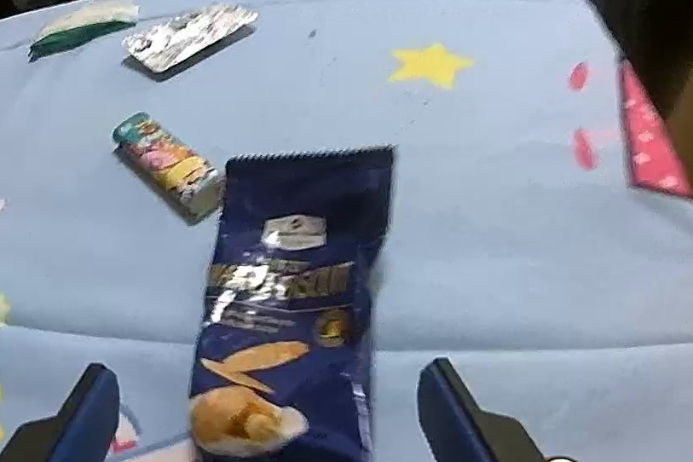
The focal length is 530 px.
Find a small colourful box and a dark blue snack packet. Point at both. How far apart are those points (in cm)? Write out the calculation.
Small colourful box: at (170, 170), depth ≈ 23.6 cm
Dark blue snack packet: at (296, 323), depth ≈ 17.4 cm
Offset across the image ≈ 8.1 cm
Depth offset = 23.6 − 17.4 = 6.2 cm
Distance = √(offset across the image² + depth offset²) = √(8.1² + 6.2²) = 10.2 cm
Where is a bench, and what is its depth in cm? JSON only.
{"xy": [526, 221], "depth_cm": 19.6}
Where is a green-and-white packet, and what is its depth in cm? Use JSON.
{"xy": [83, 22], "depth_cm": 36.6}
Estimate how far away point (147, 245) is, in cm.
22.4
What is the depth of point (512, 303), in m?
0.17
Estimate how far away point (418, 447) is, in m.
0.15
